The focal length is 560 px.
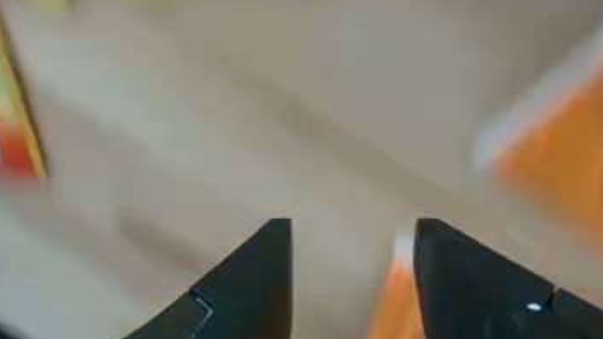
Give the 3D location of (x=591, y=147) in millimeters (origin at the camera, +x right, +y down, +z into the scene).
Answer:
(72, -6, 137)

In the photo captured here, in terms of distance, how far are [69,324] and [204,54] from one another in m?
0.152

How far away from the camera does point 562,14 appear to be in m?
0.127

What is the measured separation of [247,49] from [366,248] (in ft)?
0.235

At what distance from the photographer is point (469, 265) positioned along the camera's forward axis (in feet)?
0.272

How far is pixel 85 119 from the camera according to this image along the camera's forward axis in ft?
0.623

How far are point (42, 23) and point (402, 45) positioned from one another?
4.49 inches

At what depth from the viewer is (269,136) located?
0.169 metres

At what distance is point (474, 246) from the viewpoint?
91mm

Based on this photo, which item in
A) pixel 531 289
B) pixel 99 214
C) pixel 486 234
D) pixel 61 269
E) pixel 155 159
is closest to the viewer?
pixel 531 289

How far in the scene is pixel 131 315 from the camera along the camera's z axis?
0.232 m

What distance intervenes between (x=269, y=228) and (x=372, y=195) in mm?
72

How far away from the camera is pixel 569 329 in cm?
6.5

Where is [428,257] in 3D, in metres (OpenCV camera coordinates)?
(0.022, 0.015, 0.097)

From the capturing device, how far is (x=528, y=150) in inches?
5.69

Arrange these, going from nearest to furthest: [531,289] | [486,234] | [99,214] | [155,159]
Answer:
[531,289] < [486,234] < [155,159] < [99,214]

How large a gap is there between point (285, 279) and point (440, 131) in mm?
78

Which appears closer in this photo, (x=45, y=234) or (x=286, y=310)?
(x=286, y=310)

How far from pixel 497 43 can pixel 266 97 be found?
6.5 centimetres

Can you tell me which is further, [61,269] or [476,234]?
[61,269]

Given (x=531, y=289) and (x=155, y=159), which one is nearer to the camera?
(x=531, y=289)

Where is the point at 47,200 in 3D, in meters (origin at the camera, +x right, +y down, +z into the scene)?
(-0.097, 0.012, 0.215)

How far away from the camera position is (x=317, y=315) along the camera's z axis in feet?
0.649
